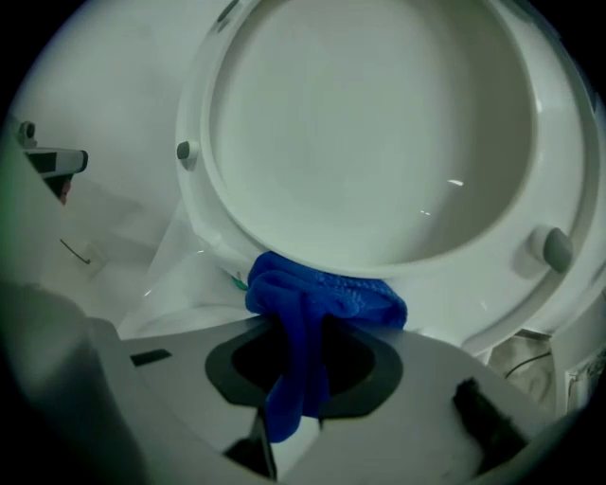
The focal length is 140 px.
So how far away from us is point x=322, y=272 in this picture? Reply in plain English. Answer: Point x=322, y=272 is at a depth of 105 mm.
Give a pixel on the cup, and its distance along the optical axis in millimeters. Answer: I can't find the cup in this picture.
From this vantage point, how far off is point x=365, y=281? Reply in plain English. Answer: Point x=365, y=281 has a depth from the camera of 100 mm.
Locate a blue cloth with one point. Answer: x=326, y=297
